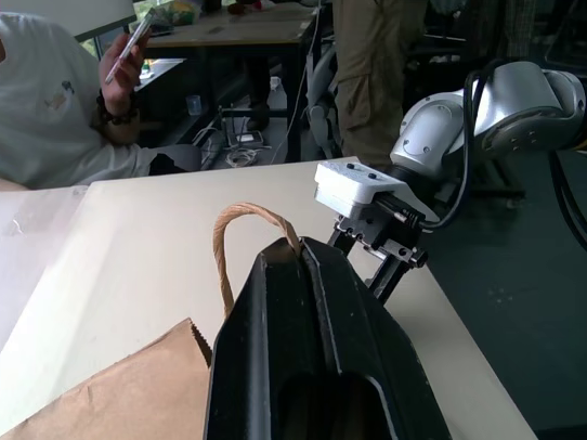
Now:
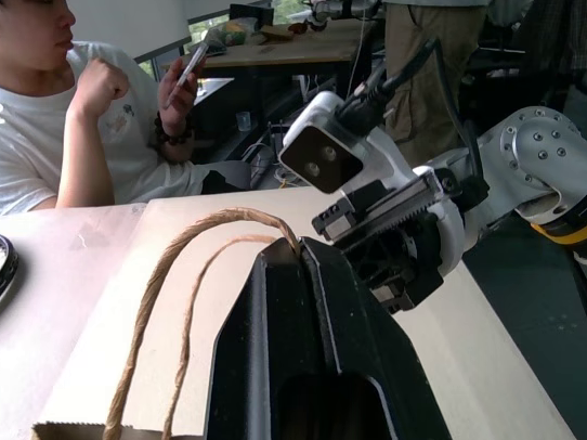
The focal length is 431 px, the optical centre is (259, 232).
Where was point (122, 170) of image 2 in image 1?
[63, 152]
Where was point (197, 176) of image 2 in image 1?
[144, 159]
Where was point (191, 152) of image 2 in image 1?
[137, 134]
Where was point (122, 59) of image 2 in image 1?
[59, 33]
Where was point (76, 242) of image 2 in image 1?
[10, 227]
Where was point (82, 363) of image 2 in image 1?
[18, 354]
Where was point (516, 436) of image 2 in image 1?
[460, 401]
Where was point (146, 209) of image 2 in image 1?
[88, 192]
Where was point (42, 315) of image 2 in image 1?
out of view
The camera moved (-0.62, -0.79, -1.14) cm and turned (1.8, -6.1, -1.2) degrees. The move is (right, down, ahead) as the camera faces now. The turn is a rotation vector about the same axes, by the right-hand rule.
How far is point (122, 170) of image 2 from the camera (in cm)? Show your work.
In image 1: (63, 152)
Lens distortion: small
Without the rotation = (63, 152) rotated by (-1.8, 6.1, 1.2) degrees = (118, 165)
Shift in y = 165 − 170 = -5 px, too small to triangulate
Depth ≈ 86.0 cm
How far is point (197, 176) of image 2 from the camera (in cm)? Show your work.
In image 1: (144, 159)
Lens distortion: small
Without the rotation = (144, 159) rotated by (-1.8, 6.1, 1.2) degrees = (194, 172)
Shift in y = 172 − 176 = -4 px, too small to triangulate
Depth ≈ 102.8 cm
